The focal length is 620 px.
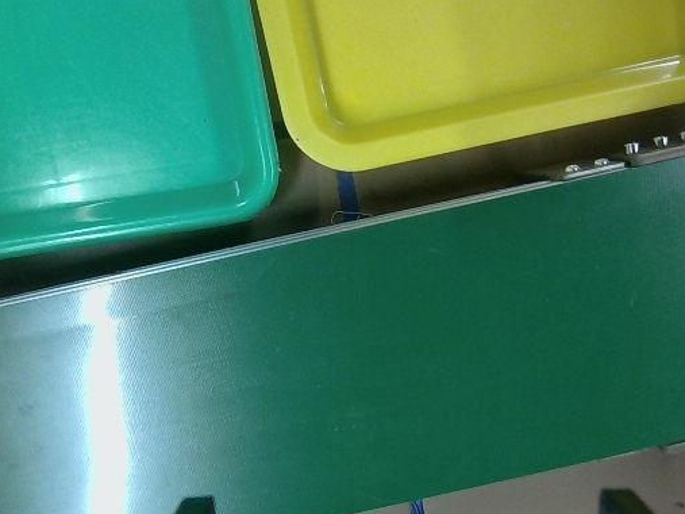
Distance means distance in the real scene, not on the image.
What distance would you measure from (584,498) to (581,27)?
0.976 ft

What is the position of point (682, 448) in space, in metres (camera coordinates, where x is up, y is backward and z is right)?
(-0.103, -0.326, 0.183)

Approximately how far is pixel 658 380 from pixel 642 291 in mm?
50

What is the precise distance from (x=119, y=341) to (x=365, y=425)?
131 millimetres

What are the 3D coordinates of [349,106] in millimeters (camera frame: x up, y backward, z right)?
(85, -354, 4)

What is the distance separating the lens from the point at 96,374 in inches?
12.44

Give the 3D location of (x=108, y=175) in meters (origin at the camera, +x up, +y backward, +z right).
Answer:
(0.046, -0.360, -0.132)

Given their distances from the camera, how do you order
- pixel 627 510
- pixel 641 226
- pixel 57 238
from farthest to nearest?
1. pixel 57 238
2. pixel 641 226
3. pixel 627 510

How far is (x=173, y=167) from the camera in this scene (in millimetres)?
360

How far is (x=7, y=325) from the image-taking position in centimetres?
31.0

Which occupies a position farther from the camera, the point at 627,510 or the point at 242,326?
the point at 242,326

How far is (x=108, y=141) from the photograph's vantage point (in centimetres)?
35.6

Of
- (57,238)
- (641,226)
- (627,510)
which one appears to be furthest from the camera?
(57,238)

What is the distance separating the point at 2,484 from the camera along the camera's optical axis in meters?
0.33

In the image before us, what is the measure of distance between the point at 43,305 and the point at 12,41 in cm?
14.8

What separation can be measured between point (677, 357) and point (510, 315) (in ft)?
0.30

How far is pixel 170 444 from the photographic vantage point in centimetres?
32.3

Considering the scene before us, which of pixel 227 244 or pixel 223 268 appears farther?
pixel 227 244

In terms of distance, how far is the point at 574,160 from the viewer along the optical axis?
36.7cm

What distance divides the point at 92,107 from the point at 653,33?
316mm

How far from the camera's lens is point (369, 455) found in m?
0.33

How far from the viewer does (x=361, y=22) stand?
1.135 feet

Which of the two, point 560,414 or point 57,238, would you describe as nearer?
point 560,414
